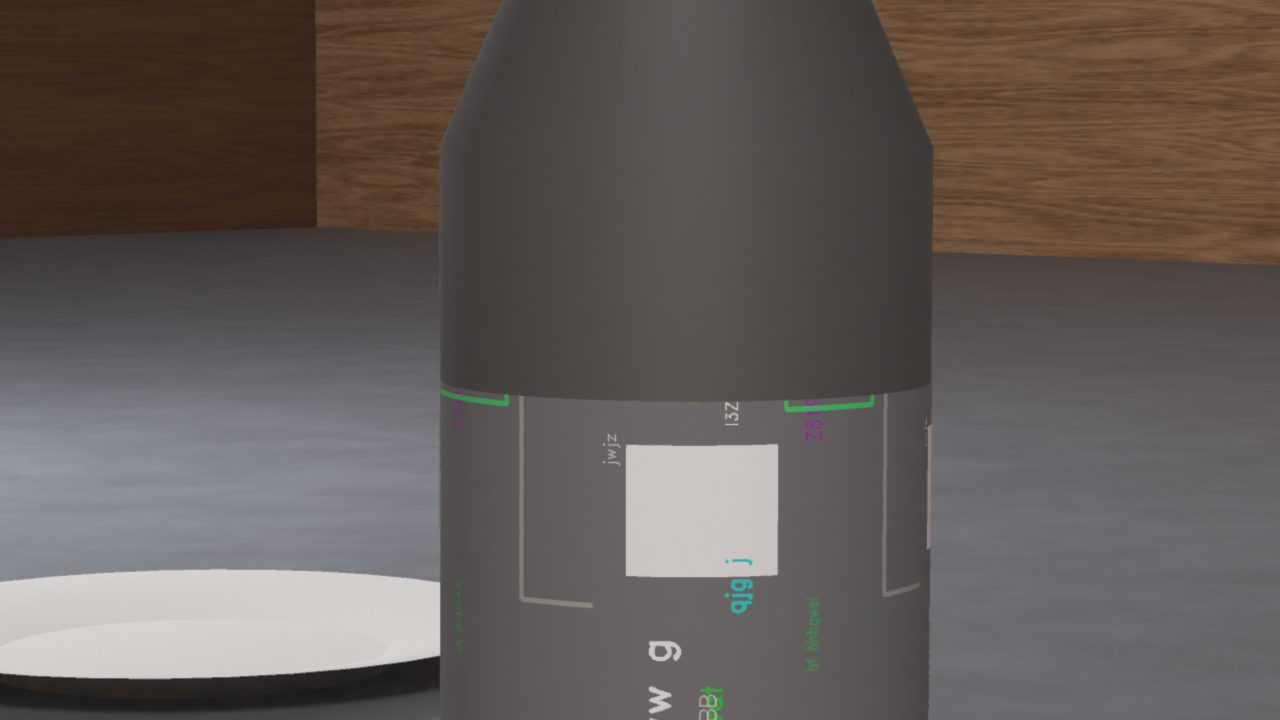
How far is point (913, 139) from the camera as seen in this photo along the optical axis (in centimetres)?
48.2

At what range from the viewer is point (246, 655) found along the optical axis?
1108mm

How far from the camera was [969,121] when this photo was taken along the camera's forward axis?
13.864ft

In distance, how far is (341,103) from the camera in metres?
5.031

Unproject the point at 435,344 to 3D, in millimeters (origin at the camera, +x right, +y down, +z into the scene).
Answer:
(-165, -12, 2601)

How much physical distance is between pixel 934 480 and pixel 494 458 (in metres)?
1.201

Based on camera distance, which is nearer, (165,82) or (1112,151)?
(1112,151)

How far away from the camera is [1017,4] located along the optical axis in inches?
163.94

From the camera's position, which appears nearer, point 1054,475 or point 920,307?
point 920,307

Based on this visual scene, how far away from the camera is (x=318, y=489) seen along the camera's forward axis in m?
1.620

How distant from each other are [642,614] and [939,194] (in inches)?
150.71

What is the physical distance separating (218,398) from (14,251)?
2178mm

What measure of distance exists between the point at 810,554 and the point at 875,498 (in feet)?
0.047

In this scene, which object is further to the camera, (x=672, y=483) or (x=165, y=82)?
(x=165, y=82)

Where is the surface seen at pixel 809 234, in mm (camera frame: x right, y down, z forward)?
(24, -18, 466)

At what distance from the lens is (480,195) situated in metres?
0.476

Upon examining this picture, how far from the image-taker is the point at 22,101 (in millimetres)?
4650
